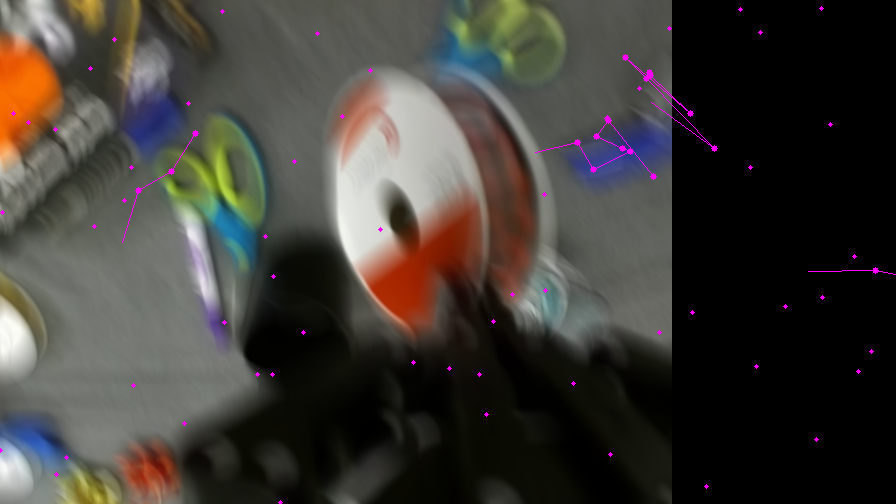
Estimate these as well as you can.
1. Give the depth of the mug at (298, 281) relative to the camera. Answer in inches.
16.4 inches.
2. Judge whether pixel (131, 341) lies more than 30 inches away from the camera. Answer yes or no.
No.
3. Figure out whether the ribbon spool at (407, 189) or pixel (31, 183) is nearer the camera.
The ribbon spool at (407, 189).
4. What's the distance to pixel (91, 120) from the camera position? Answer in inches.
13.8 inches.
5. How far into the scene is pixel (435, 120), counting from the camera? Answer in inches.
6.4 inches.
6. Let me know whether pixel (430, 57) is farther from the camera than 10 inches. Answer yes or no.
Yes.
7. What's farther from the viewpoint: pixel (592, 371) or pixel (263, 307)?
Pixel (263, 307).
